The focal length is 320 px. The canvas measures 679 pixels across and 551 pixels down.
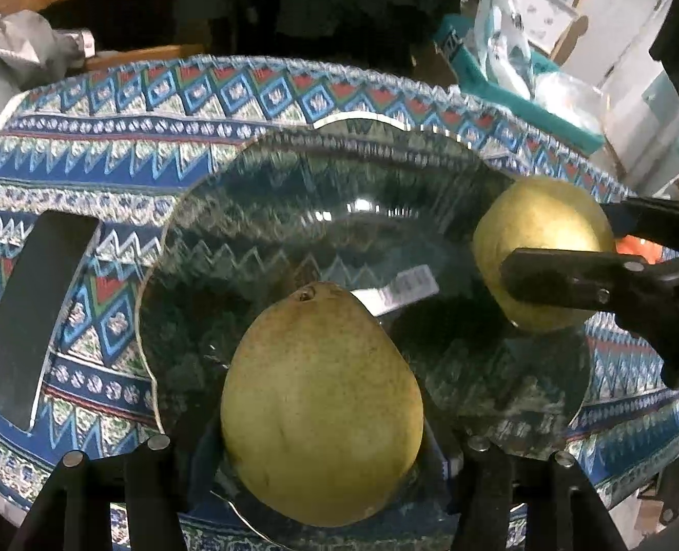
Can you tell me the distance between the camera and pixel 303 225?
20.5 centimetres

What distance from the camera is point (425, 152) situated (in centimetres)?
19.5

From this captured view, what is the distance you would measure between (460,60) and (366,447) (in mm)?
546

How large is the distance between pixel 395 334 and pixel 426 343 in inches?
0.78

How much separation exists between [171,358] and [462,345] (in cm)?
17.5

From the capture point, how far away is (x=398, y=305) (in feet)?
0.627

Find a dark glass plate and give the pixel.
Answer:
[319, 183]

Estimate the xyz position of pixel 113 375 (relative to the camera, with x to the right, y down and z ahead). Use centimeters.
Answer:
(-13.3, 5.8, 14.4)

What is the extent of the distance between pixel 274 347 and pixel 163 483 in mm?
45

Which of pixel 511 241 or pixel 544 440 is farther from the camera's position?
pixel 544 440

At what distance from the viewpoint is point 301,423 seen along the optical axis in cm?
6.7

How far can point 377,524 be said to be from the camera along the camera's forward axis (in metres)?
0.125

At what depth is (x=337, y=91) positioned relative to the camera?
0.246m

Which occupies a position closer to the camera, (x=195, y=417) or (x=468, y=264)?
(x=195, y=417)

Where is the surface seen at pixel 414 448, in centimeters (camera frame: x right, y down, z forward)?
(2.1, 4.7, 7.6)

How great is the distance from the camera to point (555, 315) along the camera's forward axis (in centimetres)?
9.3

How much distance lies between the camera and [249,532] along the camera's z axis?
0.113 meters

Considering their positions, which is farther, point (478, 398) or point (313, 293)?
point (478, 398)

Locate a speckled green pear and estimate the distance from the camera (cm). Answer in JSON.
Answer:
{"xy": [322, 414], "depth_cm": 6.8}
